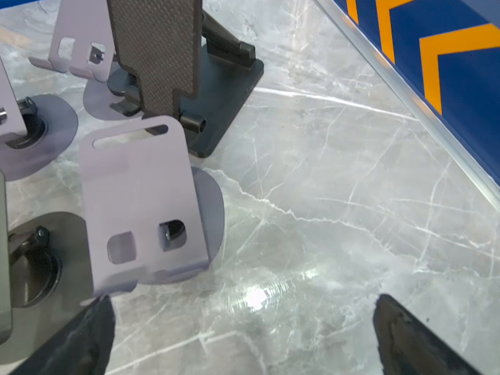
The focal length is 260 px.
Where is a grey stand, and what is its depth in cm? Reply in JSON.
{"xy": [143, 192], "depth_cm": 14.4}
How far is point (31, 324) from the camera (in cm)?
16.5
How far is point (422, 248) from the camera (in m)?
0.183
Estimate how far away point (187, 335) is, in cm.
16.1
